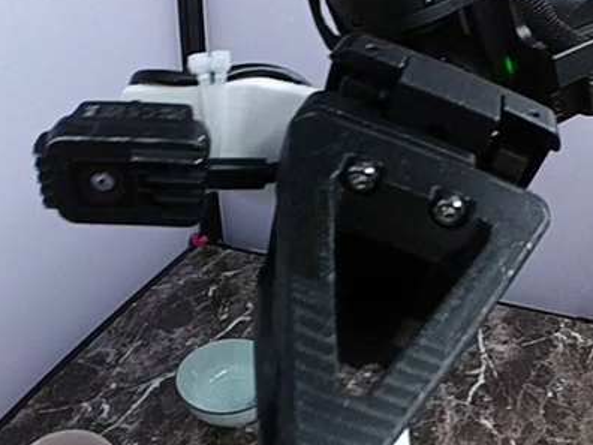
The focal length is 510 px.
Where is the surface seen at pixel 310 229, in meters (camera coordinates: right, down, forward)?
(0.003, 0.002, 0.107)

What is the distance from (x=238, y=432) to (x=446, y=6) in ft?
1.51

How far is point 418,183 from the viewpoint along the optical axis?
0.12 metres

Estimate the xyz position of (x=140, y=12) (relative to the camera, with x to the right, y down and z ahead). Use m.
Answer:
(-0.229, -0.306, 0.686)

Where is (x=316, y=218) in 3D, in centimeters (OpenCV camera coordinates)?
(0.4, -0.1, 10.9)

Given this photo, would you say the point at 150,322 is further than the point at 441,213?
Yes

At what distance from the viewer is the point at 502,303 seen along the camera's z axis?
27.63 inches

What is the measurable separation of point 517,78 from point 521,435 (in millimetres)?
417

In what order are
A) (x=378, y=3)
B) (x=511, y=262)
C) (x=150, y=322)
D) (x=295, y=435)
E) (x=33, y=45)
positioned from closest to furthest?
(x=295, y=435) → (x=511, y=262) → (x=378, y=3) → (x=33, y=45) → (x=150, y=322)

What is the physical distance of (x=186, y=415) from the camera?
527 mm

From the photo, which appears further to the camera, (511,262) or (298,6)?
(298,6)

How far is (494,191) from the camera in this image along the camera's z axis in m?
0.12

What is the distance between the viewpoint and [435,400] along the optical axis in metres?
0.53

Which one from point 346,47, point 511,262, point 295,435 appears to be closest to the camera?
point 295,435

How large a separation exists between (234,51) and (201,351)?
18.98 inches

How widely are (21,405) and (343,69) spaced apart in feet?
2.02

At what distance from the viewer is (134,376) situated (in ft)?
1.92

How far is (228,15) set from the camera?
0.77m

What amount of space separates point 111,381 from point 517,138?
1.884 ft

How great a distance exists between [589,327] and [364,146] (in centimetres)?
65.0

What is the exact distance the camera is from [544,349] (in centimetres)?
58.5

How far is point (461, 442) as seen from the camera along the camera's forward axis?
47.1cm

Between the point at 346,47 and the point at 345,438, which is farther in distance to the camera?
the point at 346,47
